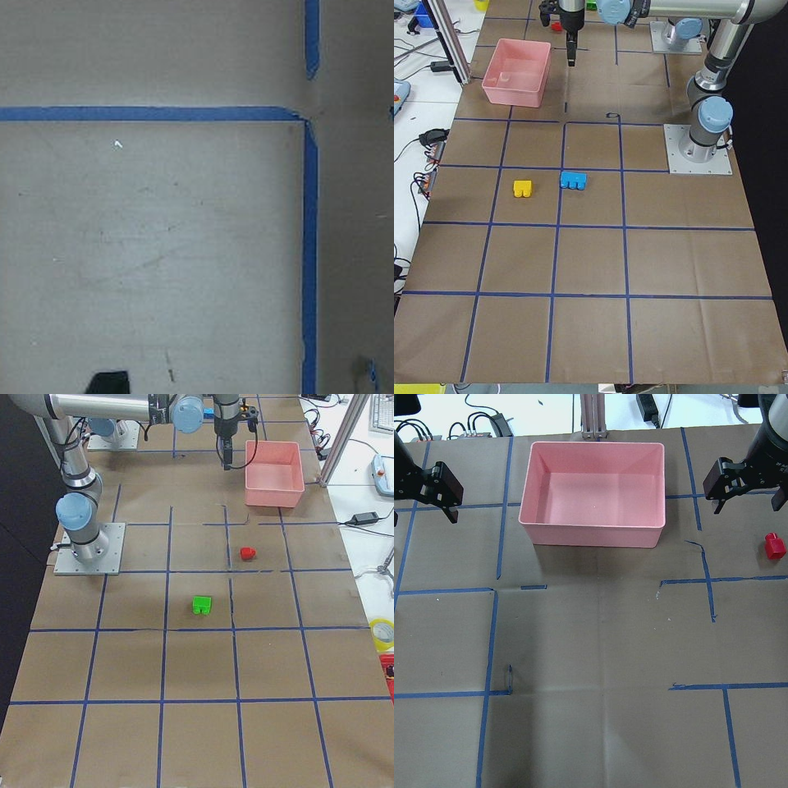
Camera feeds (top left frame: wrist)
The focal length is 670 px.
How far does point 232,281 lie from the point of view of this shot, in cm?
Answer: About 49.4 cm from the camera.
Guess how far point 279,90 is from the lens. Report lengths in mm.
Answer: Somewhere near 462 mm.
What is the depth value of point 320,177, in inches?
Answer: Looks like 18.5 in.
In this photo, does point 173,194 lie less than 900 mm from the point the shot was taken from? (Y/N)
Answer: Y
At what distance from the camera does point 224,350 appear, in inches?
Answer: It's roughly 19.9 in from the lens.
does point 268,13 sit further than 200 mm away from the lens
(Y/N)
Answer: Y
